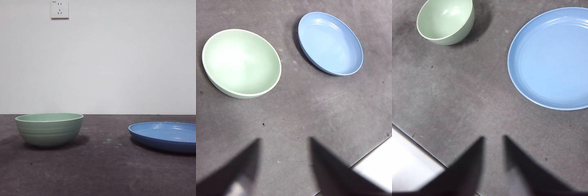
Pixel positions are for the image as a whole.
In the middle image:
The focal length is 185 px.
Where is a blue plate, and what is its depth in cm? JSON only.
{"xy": [330, 43], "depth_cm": 51.5}
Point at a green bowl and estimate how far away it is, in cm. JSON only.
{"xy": [241, 62], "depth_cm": 37.4}
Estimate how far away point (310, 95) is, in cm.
42.1
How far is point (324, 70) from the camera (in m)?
0.446
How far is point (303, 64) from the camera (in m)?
0.451
